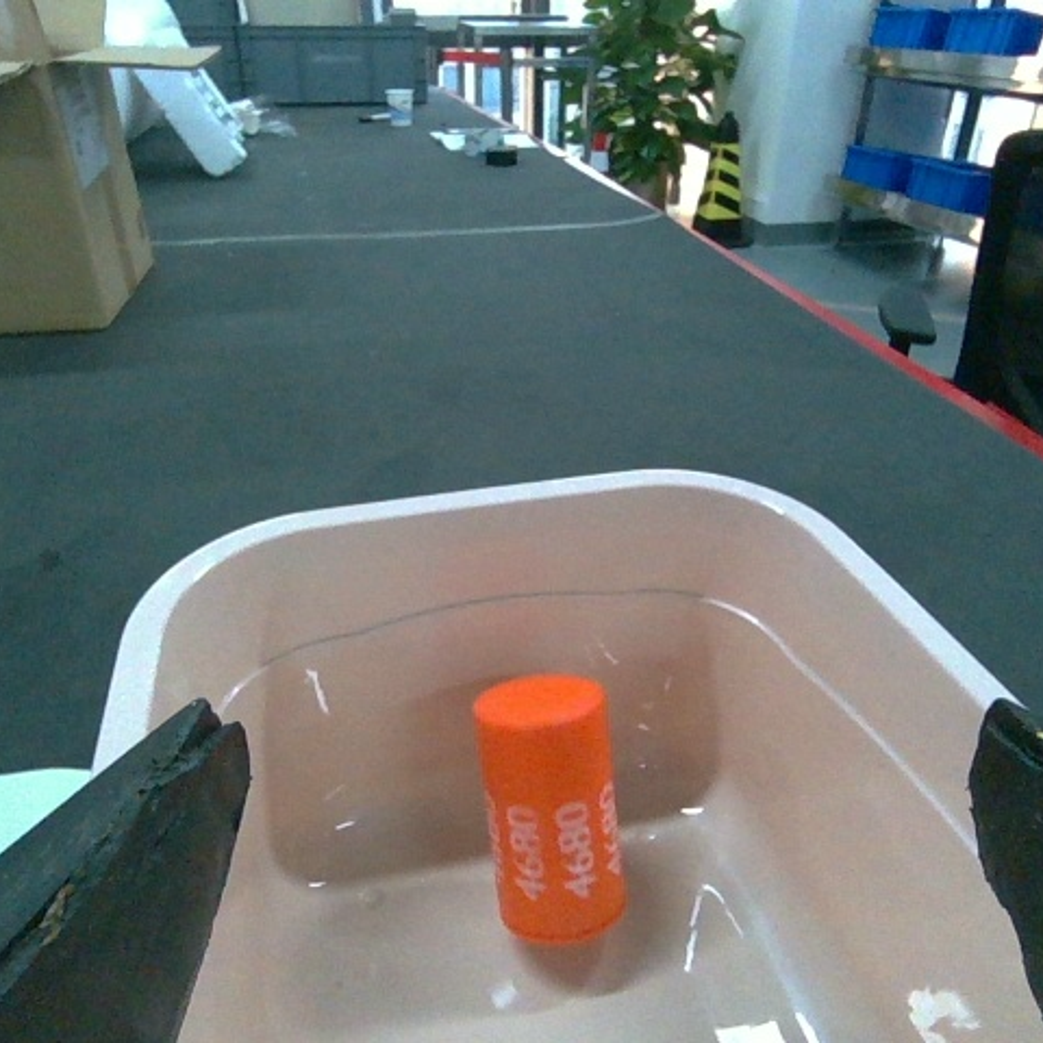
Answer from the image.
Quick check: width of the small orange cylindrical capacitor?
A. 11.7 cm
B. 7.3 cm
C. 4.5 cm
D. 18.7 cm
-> C
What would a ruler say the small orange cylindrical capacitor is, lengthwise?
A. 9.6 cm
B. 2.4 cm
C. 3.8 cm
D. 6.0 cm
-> A
